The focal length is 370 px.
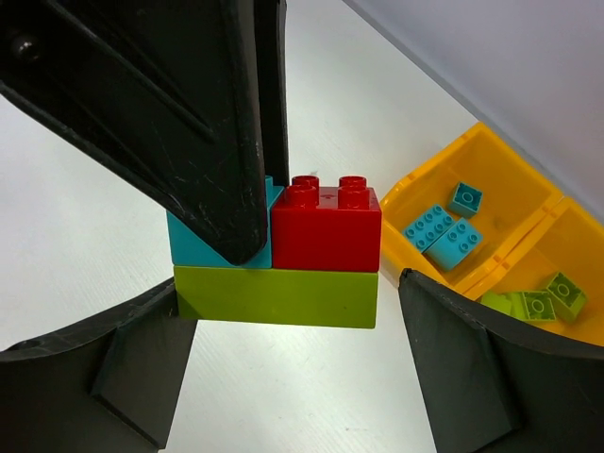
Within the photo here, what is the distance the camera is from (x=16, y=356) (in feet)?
0.208

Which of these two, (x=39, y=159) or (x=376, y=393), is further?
(x=39, y=159)

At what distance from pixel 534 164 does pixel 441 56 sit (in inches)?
8.26

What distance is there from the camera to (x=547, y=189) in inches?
15.19

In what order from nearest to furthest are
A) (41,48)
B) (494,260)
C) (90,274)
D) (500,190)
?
(41,48) → (494,260) → (90,274) → (500,190)

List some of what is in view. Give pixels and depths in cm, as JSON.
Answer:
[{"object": "tray", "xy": [491, 152], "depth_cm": 41.3}, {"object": "long lime green brick", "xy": [278, 295], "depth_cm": 11.3}]

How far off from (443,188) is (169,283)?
0.407 meters

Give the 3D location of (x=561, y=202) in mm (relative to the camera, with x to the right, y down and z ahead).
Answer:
(271, -23, 379)

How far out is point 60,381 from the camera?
65mm

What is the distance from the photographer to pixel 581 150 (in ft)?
1.556

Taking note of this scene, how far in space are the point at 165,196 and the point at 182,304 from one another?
4.2cm

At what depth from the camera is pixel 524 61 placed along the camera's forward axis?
47.0 cm

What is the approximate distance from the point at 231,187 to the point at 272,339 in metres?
0.297

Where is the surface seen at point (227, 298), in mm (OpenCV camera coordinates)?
(-22, 23, 116)

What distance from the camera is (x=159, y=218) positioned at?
0.405 meters

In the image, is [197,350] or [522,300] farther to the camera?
[522,300]

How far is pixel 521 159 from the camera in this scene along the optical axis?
398mm

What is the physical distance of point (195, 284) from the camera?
11.7cm
